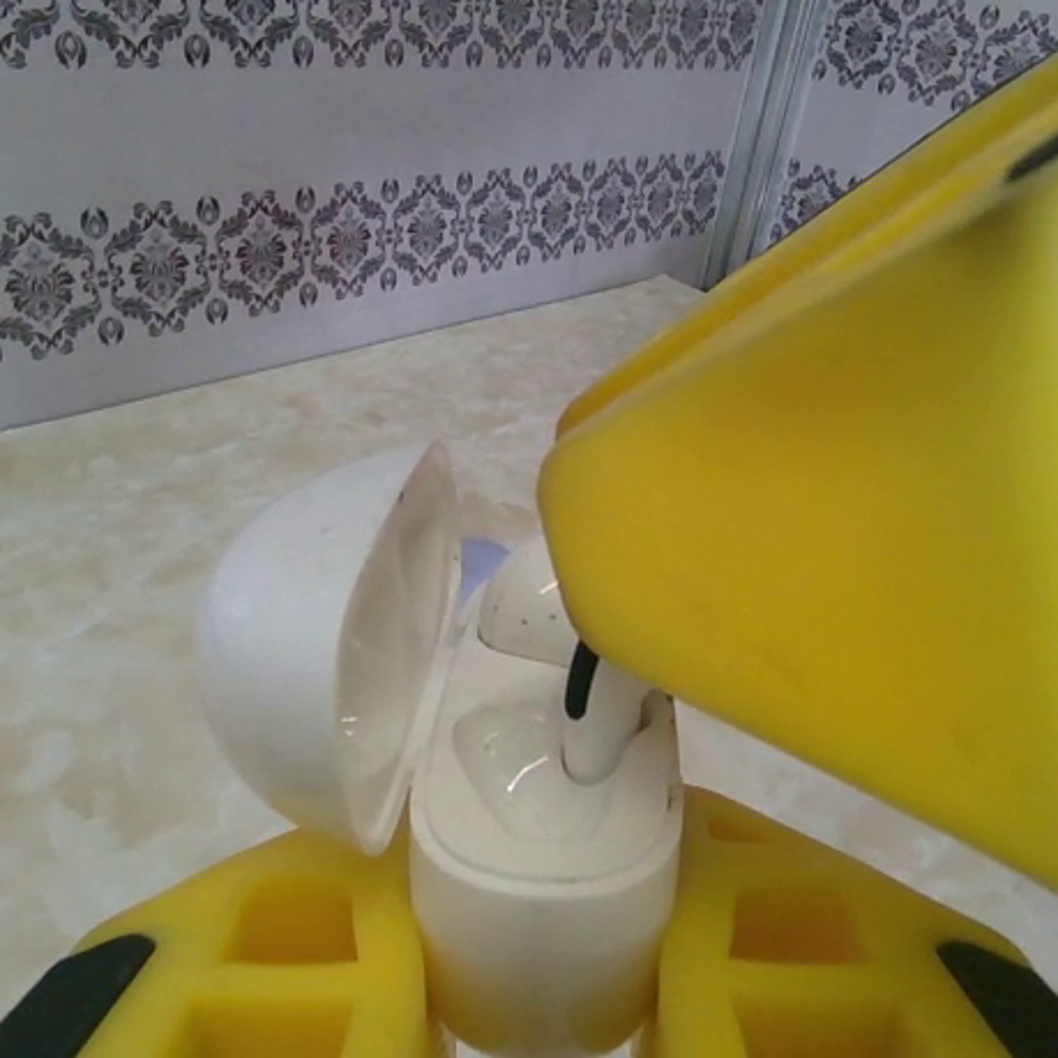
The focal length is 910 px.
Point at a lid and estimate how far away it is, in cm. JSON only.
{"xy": [328, 602], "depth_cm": 6.2}
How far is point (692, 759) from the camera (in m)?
0.331
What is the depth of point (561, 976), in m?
0.061
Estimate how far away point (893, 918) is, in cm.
6.5
